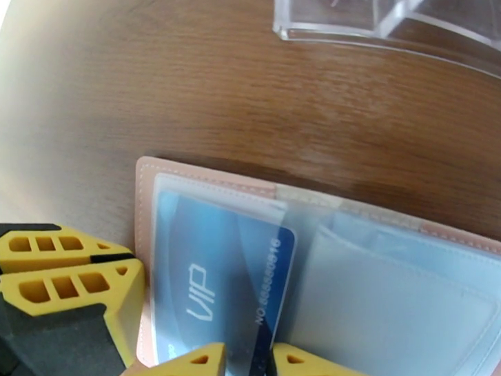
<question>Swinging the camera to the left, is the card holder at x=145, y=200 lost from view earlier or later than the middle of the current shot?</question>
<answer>later</answer>
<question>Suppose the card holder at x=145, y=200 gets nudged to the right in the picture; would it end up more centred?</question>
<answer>yes</answer>
